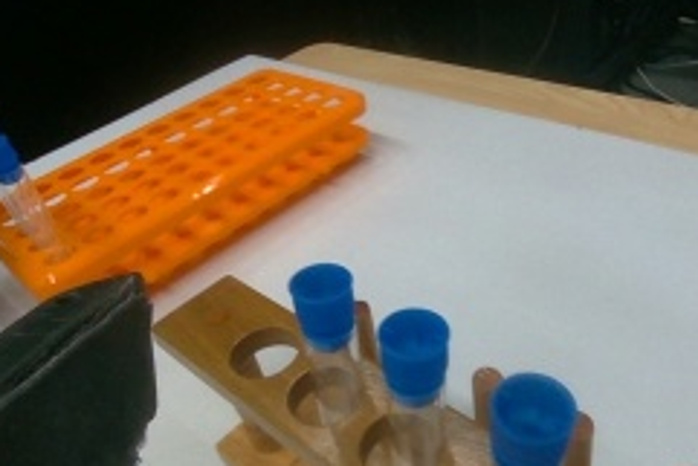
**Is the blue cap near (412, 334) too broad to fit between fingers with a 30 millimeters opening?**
No.

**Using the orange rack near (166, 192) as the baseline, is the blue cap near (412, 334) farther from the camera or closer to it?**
Closer.

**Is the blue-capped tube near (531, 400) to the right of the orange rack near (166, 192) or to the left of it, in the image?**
Right.

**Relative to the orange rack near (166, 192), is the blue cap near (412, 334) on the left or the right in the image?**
Right.

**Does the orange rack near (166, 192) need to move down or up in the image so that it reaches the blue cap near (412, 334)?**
Down.

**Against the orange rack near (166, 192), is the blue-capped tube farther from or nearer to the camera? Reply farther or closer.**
Closer.

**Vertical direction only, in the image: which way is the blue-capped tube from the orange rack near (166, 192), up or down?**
Down.

